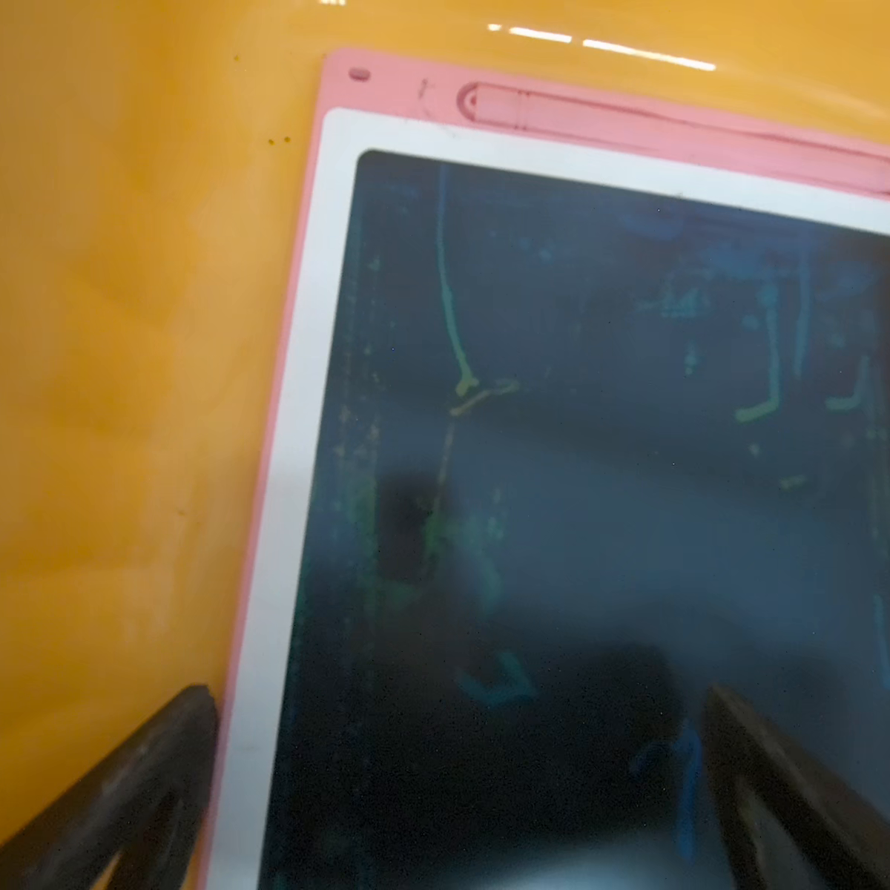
To get the tool pointing straight at the tablet, which way do I go and by how much? Round it. Answer in a sentence. Answer: In the wrist camera view, aligning the jaws with the tablet takes a move of 4 cm to the right and 4 cm up.
Moving forward 2 cm along where it's aimed, does the hand stay short of the tablet? Answer: yes
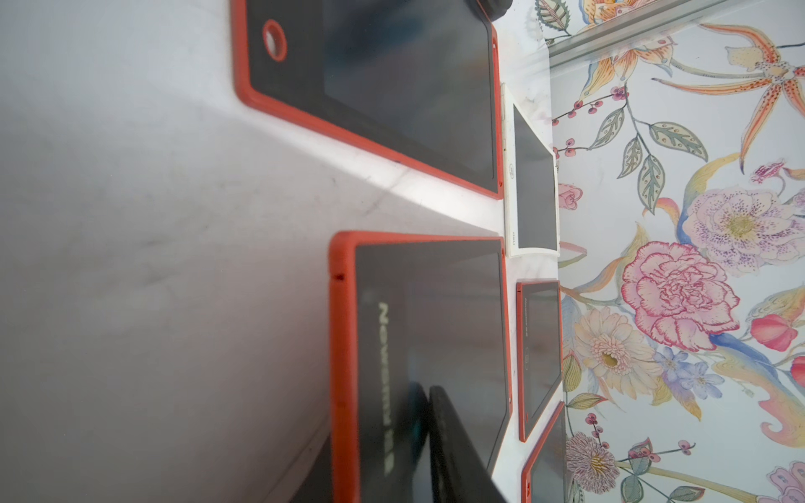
Moving forward 13 cm along where it's aimed, does the hand stay short of the red tablet at <538, 294>? Answer: yes
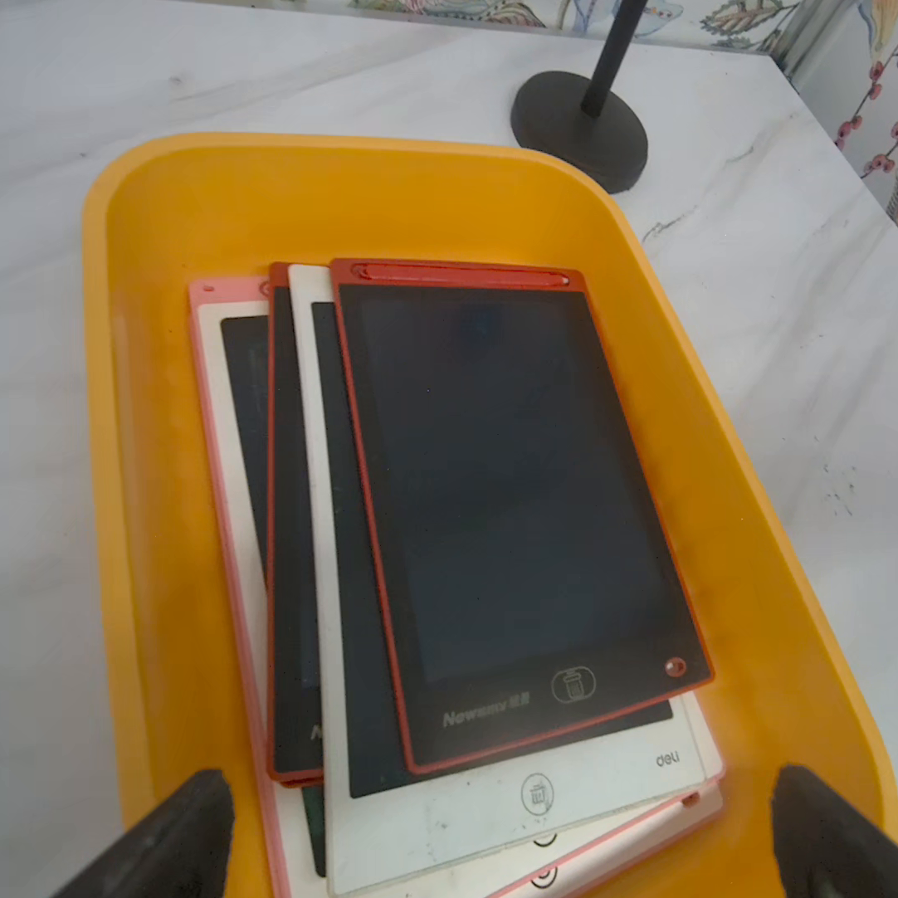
Moving forward 7.4 cm along where it's aimed, does the hand stay short of the white tablet at <400, 832>? Answer: no
